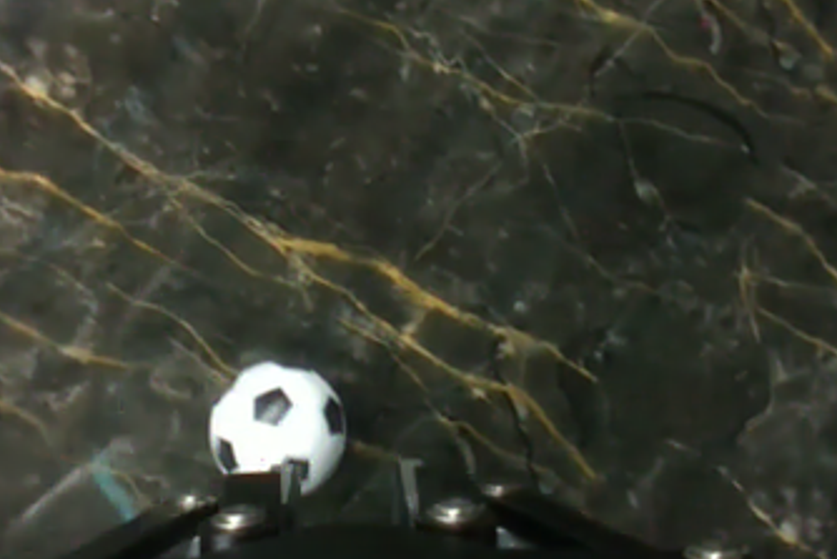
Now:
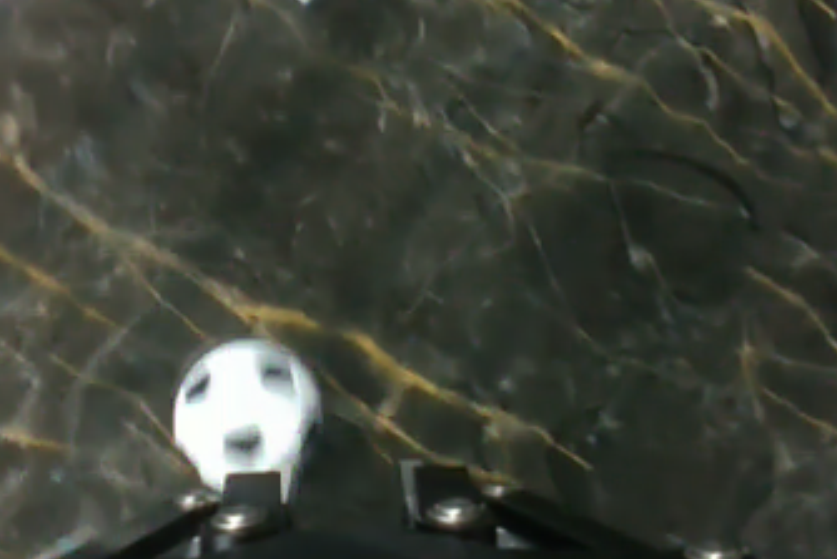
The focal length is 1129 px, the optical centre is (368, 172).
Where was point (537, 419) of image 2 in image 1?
[548, 338]
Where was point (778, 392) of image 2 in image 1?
[774, 311]
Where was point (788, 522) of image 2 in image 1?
[781, 429]
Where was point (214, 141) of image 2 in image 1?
[250, 91]
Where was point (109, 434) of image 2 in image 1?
[159, 352]
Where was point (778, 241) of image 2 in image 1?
[776, 174]
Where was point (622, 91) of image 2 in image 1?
[630, 38]
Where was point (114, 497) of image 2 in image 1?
[164, 406]
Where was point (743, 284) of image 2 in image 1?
[742, 213]
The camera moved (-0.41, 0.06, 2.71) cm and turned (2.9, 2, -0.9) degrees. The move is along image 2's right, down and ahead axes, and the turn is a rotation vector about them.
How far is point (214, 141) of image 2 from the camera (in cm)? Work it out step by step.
Match in image 1: (250, 91)
Lens distortion: small
Without the rotation = (250, 91) rotated by (-2.9, -2, 0.9) degrees = (211, 146)
Disparity in y = 146 - 141 = 5 px, too small to triangulate
Estimated depth: about 29.7 cm
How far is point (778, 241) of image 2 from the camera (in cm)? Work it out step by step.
Match in image 1: (776, 174)
Lens distortion: small
Without the rotation = (776, 174) rotated by (-2.9, -2, 0.9) degrees = (732, 237)
Disparity in x = 732 - 778 = -46 px
Pixels from centre = 732 - 368 = 364 px
Depth = (focal length * move right - pixels from centre * move ahead) / disparity = (1129 * (-0.41) - 364 * 2.71) / (-46) = (-462.89 - 986.44) / (-46) = -1449.33 / (-46) = 31.5 cm
